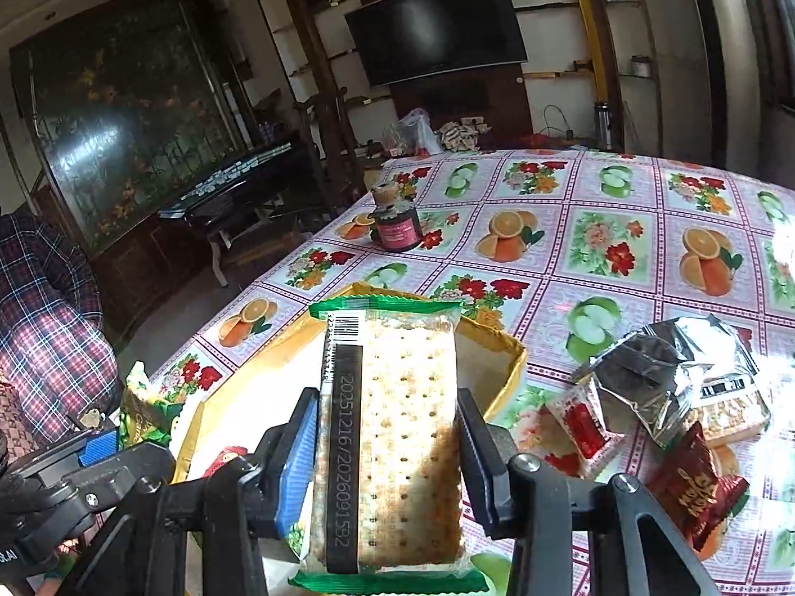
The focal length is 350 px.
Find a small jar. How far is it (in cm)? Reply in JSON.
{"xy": [398, 229], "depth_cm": 43.0}
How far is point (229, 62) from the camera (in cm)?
254.8
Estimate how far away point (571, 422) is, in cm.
19.0
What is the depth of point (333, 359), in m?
0.12
